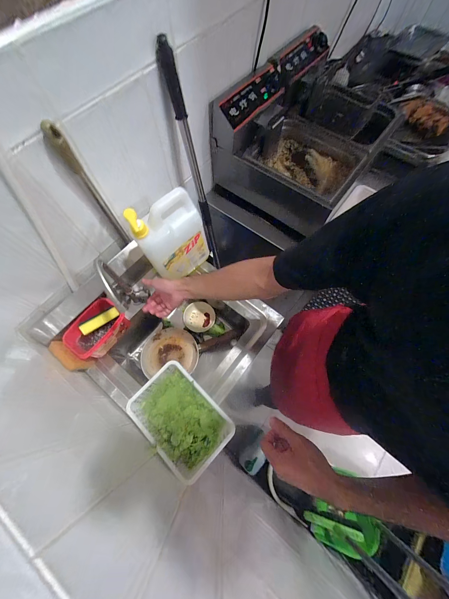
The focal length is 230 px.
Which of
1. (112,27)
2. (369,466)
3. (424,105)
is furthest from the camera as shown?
(369,466)

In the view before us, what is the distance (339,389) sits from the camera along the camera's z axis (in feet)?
1.63

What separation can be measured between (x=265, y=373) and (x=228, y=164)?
1120 mm

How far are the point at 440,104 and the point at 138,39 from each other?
1.43 metres

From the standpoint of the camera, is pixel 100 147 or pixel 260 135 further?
pixel 260 135

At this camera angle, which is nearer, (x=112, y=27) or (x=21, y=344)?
(x=112, y=27)

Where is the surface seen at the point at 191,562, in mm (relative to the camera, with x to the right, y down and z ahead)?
(-52, 418, 371)

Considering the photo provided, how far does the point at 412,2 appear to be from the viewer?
1.25m

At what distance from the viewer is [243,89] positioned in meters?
0.68

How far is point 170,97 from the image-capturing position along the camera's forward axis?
554mm

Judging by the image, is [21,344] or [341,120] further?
[341,120]

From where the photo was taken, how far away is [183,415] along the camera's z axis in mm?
571

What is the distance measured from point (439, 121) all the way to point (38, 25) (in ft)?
4.90

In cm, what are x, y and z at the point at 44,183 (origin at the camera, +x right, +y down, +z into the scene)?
(-35.2, -22.6, 45.6)

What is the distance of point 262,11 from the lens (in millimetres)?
655

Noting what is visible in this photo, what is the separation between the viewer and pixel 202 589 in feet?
1.13

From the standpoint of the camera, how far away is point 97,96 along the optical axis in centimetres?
44.6

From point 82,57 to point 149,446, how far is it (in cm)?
76.2

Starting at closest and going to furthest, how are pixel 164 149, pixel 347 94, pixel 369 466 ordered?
pixel 164 149, pixel 347 94, pixel 369 466

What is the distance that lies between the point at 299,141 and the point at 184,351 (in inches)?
34.47

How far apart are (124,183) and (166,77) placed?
0.849 feet

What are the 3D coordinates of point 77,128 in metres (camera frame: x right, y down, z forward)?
(-0.297, -0.345, 0.470)

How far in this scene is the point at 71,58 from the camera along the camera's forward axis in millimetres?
375
